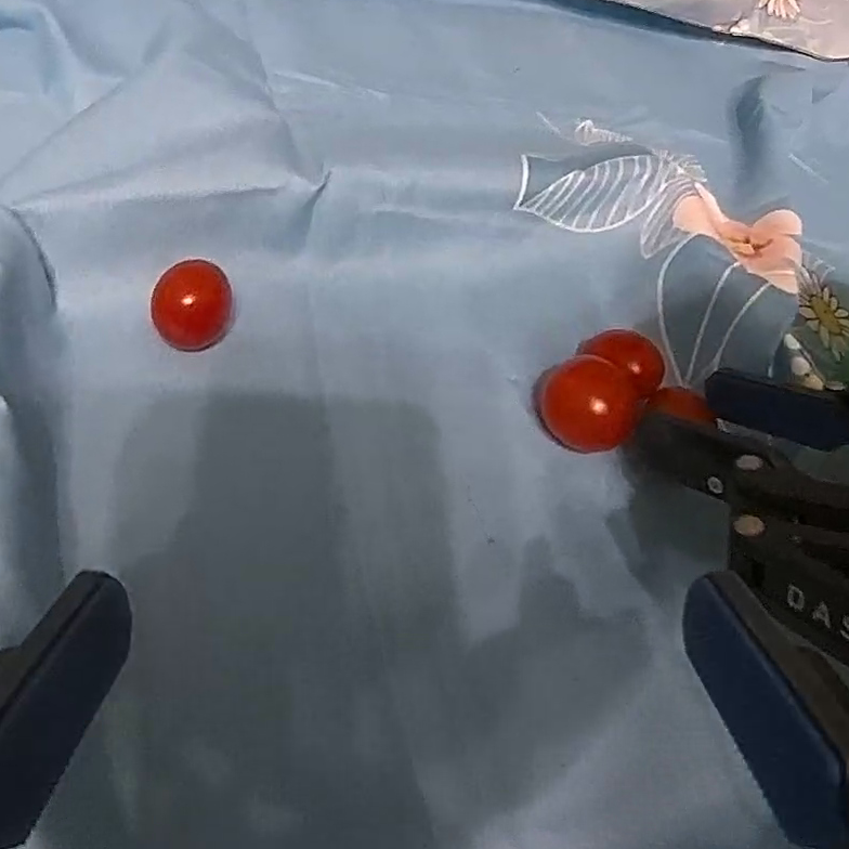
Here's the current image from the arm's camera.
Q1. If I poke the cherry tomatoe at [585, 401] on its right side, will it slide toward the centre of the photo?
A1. Yes.

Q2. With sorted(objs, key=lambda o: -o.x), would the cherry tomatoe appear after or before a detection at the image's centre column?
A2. Before.

